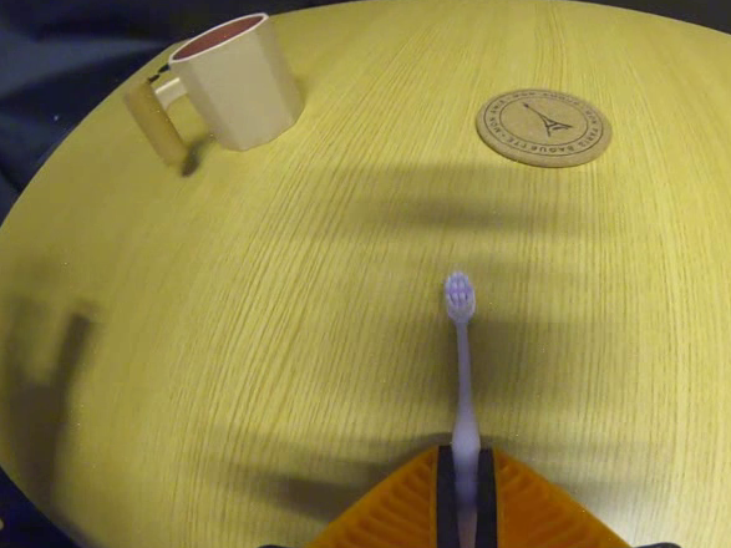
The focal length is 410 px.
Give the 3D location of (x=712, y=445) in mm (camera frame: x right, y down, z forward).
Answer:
(149, 88, 112)

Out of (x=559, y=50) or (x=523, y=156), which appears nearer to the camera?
(x=523, y=156)

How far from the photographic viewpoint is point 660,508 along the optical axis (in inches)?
4.19

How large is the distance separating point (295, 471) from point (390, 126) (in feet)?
0.81

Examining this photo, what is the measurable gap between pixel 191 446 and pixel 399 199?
0.19 m

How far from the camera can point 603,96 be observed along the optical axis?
241 millimetres

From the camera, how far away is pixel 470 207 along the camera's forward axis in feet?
0.69

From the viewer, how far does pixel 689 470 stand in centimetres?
11.1

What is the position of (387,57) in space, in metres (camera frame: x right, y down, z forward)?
(0.010, -0.228, 0.327)

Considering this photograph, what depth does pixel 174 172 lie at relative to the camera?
304 mm

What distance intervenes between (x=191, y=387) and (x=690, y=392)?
0.818 ft

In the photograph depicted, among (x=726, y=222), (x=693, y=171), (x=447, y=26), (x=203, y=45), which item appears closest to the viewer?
(x=726, y=222)

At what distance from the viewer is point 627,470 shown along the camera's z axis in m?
0.12

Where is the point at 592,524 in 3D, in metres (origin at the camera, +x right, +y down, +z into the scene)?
(0.056, 0.077, 0.075)

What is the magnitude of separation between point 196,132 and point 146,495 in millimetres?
326

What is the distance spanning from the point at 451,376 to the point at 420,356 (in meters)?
0.02

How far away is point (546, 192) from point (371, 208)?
0.327 feet

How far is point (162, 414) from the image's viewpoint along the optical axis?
7.60 inches

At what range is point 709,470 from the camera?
0.350 feet

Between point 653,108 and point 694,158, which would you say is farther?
point 653,108

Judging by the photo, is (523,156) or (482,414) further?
(523,156)

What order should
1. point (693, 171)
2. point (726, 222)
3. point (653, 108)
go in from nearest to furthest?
point (726, 222) → point (693, 171) → point (653, 108)

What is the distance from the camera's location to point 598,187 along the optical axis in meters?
0.20
